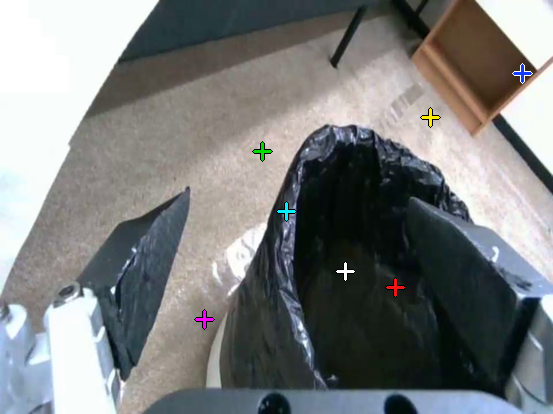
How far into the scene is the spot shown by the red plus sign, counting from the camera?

around 33.4 centimeters

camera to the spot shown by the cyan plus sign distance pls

around 17.8 centimeters

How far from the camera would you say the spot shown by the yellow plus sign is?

around 113.5 centimeters

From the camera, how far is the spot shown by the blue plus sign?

around 127.8 centimeters

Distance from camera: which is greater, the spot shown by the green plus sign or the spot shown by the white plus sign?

the spot shown by the green plus sign

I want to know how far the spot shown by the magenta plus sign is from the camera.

around 41.0 centimeters

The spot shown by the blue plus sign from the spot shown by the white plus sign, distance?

around 149.2 centimeters

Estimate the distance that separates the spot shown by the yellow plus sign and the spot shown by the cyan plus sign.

around 117.6 centimeters

